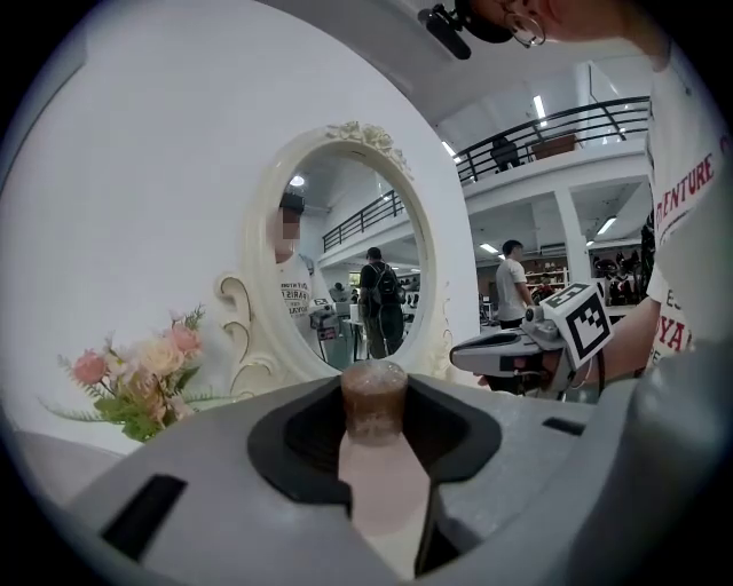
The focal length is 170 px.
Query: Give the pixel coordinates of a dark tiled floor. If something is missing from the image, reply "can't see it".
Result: can't see it
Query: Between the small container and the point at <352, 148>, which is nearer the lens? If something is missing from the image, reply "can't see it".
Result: The small container, I think.
